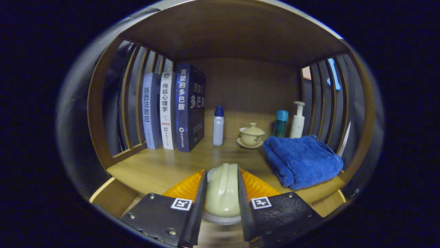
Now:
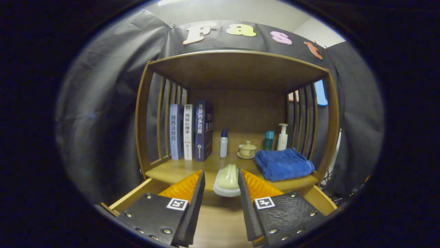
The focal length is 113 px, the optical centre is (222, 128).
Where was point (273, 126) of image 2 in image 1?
[285, 106]
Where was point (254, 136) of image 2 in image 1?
[260, 117]
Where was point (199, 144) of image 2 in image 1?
[181, 126]
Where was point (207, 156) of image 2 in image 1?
[195, 144]
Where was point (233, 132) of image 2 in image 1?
[231, 111]
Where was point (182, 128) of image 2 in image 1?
[159, 105]
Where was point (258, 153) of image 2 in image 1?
[269, 142]
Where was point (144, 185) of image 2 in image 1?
[106, 186]
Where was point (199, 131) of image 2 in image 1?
[181, 107]
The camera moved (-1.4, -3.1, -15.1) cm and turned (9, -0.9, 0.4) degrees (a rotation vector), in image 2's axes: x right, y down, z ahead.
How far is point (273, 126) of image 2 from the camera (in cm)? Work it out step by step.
Same point in image 1: (285, 106)
Lens distortion: too large to triangulate
Depth by eye ~ 55.6 cm
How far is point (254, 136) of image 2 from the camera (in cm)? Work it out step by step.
Same point in image 1: (260, 117)
Lens distortion: small
Corrected for the turn = (260, 117) rotated by (-9, 0.9, -0.4) degrees = (262, 135)
Parallax in x = 262 - 254 = 8 px, too small to triangulate
Depth by eye ~ 57.1 cm
